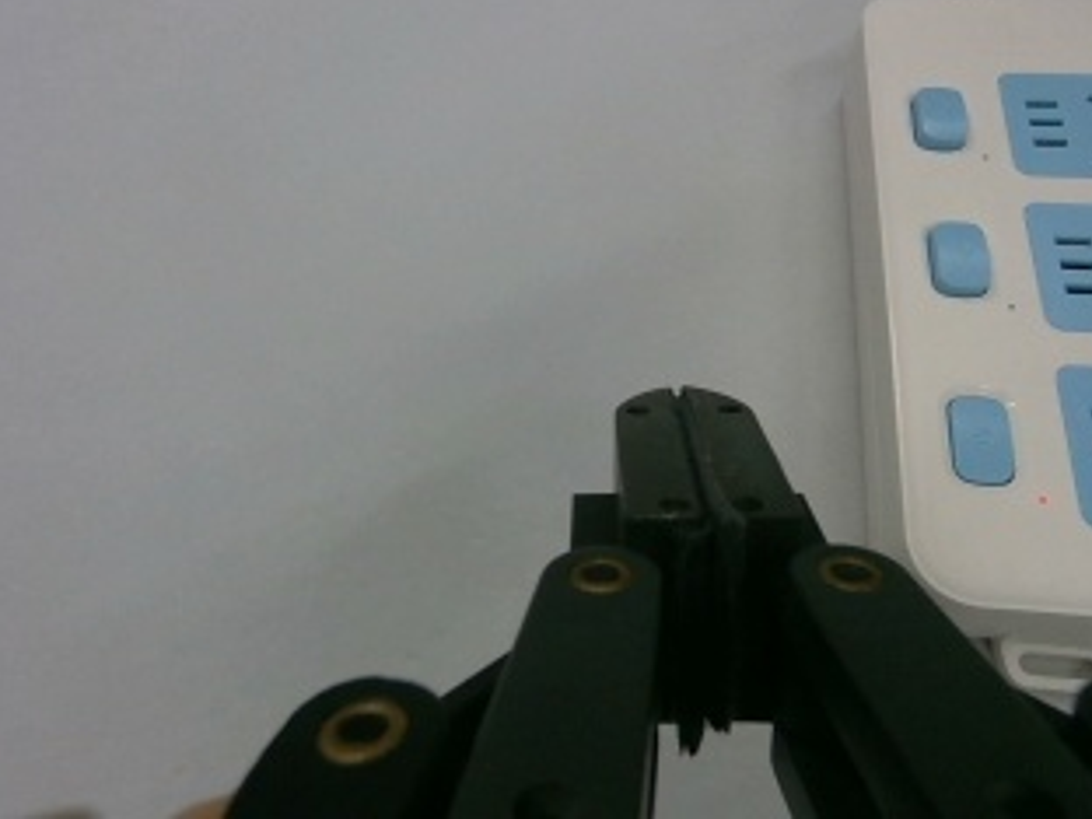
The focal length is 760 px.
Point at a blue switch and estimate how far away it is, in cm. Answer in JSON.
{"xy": [978, 428], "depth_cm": 14.8}
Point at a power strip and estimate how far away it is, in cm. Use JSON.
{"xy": [1086, 509], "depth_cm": 13.9}
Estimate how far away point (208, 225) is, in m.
0.219
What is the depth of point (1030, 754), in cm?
5.1
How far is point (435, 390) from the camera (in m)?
0.190
